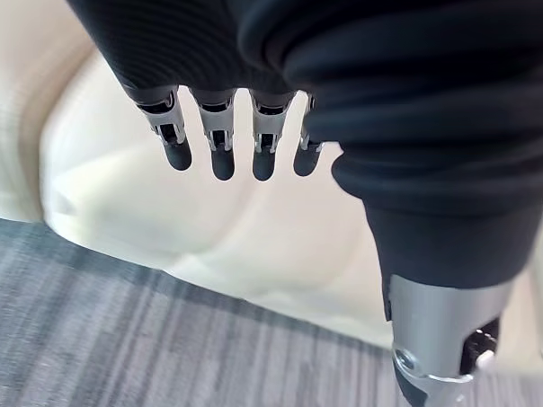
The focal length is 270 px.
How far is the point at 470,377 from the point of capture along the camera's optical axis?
0.075m

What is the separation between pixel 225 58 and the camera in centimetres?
7.5

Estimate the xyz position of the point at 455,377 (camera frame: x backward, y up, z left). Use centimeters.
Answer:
(-7.3, -4.8, -5.1)

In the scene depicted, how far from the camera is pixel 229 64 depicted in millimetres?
77

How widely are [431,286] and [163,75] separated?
9.4cm

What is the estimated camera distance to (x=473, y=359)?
6.9cm

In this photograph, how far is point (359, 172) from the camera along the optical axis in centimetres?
6.3

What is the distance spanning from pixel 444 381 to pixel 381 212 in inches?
2.13

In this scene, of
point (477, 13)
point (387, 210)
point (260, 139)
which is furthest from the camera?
point (260, 139)

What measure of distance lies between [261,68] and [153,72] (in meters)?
0.035

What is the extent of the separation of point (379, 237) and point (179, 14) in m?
0.069

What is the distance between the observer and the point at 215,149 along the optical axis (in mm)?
161

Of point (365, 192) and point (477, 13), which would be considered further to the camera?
point (365, 192)

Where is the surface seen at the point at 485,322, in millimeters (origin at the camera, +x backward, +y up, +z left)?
(-64, -29, -52)

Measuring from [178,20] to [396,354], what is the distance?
0.349 feet

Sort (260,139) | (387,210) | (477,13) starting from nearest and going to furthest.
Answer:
(477,13) < (387,210) < (260,139)

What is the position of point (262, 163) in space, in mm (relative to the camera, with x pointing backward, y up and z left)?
(-182, 27, 6)

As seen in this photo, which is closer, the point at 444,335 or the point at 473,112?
the point at 473,112

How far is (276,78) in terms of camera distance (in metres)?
0.083

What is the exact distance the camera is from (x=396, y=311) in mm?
74

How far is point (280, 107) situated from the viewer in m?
0.129

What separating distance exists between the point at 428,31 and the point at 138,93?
89 mm

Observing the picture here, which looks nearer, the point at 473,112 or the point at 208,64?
the point at 473,112
